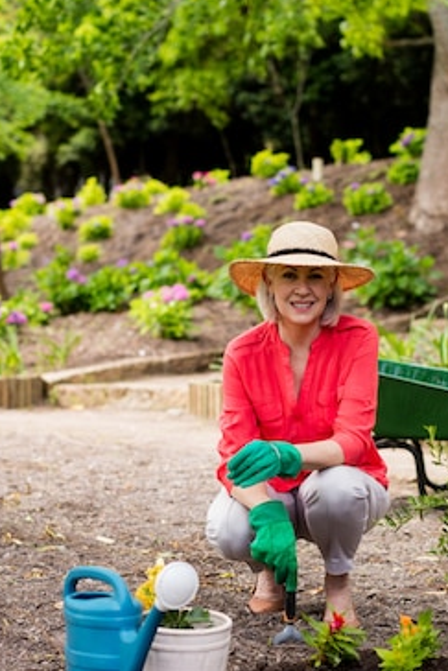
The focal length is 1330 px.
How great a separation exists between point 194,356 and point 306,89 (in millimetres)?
13075

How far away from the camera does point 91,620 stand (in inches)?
123

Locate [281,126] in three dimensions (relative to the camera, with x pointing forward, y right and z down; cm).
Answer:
(2380, 103, -375)

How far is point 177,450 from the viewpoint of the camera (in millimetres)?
7541

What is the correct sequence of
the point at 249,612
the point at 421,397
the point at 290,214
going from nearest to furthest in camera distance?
1. the point at 249,612
2. the point at 421,397
3. the point at 290,214

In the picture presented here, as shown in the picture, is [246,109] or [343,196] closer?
[343,196]

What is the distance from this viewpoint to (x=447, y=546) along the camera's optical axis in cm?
361

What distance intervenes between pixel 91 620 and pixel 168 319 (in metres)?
7.97

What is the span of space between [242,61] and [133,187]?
10.7 ft

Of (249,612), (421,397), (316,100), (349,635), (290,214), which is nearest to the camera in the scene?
(349,635)

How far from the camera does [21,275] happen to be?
13.6 m

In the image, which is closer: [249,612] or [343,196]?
[249,612]

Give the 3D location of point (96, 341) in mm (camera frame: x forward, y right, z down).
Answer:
(11378, -1086, 55)

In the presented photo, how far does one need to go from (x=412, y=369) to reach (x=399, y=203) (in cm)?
768

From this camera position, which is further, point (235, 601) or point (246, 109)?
point (246, 109)

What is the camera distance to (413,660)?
317 centimetres

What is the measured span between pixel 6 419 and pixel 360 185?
592 centimetres

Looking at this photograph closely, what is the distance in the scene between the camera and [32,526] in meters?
5.22

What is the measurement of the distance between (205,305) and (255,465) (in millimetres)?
8528

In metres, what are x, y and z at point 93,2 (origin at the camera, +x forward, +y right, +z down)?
(11.76, -1.15, -2.93)

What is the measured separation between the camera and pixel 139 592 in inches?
130

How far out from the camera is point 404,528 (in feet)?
18.2

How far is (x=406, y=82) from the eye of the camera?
22.2 meters
